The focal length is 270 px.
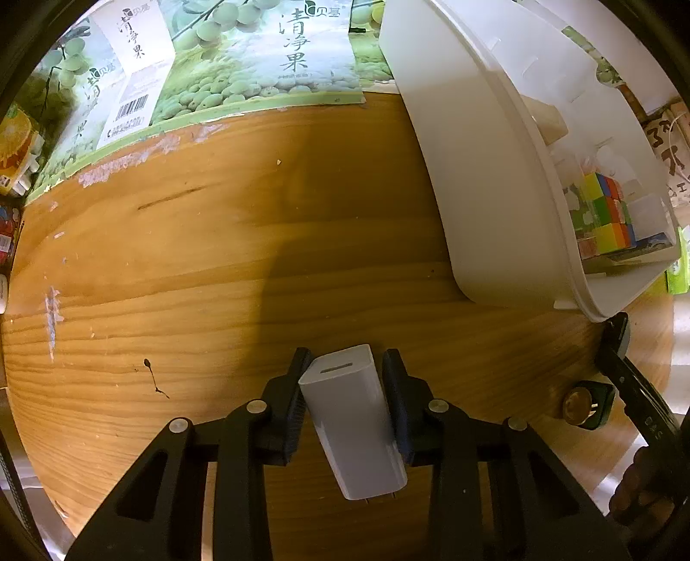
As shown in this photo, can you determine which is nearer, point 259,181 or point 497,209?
point 497,209

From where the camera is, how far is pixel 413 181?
0.467 ft

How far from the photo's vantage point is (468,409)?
13.4cm

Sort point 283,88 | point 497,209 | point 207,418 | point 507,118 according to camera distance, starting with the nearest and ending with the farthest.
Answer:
point 507,118 → point 497,209 → point 207,418 → point 283,88

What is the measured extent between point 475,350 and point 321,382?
101 millimetres

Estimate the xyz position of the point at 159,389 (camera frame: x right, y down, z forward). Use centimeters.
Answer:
(-10.3, 5.6, 11.3)

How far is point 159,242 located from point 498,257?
16.7 cm

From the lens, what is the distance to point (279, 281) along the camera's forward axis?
12.8 cm

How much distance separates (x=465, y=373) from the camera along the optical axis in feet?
0.445

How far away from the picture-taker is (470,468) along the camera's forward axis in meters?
0.047

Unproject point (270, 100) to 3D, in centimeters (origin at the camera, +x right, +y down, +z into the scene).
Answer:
(-4.9, -12.2, 13.5)

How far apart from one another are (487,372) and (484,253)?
0.262ft

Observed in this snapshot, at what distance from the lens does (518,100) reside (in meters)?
0.054

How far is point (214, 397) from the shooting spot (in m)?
0.118

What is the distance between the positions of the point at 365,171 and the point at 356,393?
0.115 m

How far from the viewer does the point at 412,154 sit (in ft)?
0.473
